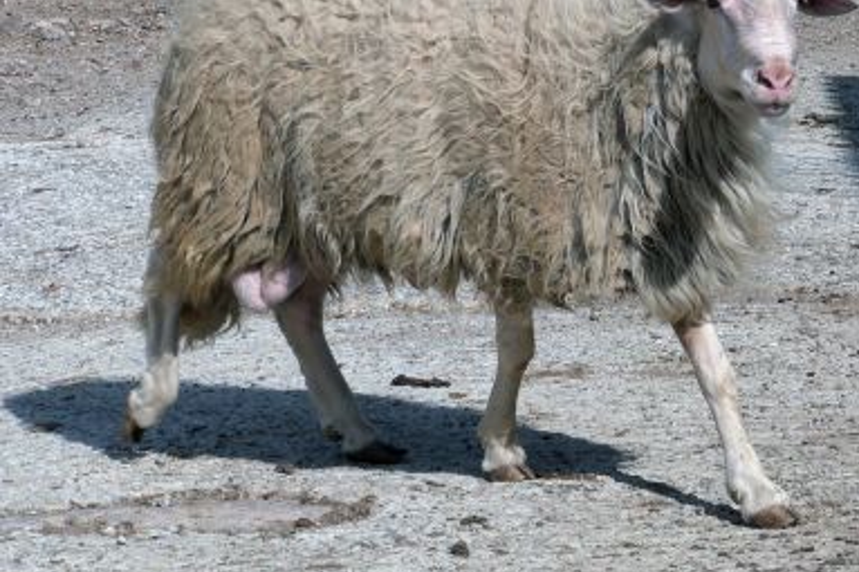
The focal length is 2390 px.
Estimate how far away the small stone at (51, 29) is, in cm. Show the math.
Endpoints: (31, 30), (68, 29)
True span ≈ 22.1 cm
Span in the image = sqrt((68 - 31)^2 + (30 - 29)^2) = 37 px
Depth = focal length * true span / span in the image = 2390 * 22.1 / 37 = 1427.5 cm
